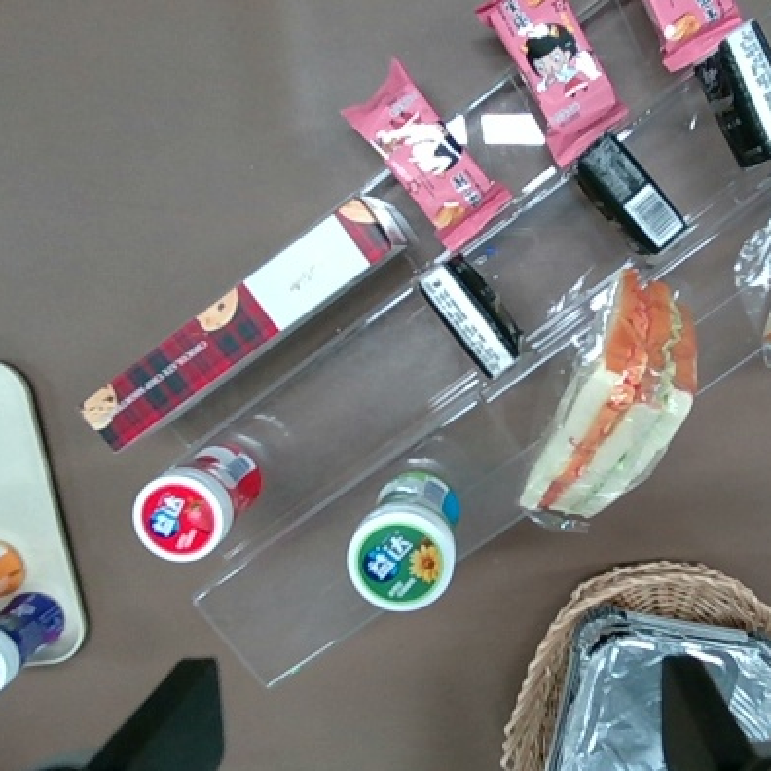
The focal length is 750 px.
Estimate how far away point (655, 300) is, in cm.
41.3
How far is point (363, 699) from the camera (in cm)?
65.4
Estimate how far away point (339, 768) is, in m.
0.667
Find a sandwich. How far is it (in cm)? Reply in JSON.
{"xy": [627, 400], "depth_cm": 34.6}
